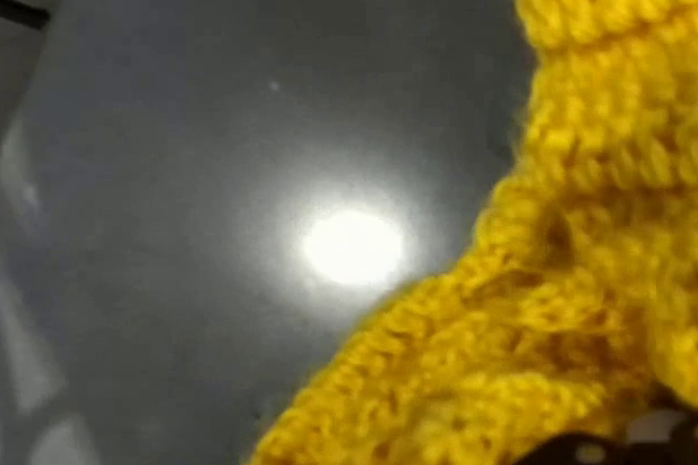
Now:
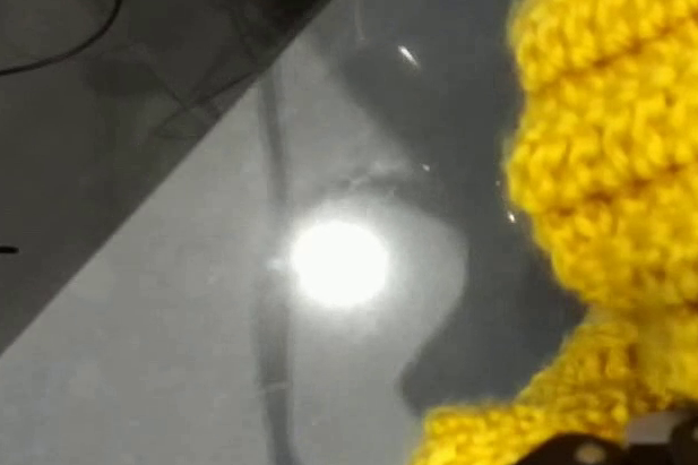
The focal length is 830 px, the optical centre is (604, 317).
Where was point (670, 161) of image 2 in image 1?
moved
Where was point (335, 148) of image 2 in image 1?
out of view
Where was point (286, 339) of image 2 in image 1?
out of view
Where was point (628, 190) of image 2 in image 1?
moved
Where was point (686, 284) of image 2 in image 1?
moved
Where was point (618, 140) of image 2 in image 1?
moved
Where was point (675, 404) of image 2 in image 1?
moved
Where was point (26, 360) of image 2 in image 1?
out of view
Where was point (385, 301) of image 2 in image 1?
out of view
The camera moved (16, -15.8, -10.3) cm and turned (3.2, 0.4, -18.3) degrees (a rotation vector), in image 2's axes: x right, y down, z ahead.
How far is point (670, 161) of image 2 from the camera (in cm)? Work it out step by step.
Match in image 1: it moved, so can't triangulate
Depth ~ 13.5 cm
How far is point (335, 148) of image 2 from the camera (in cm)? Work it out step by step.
Match in image 1: out of view, so can't triangulate
Depth ~ 28.2 cm
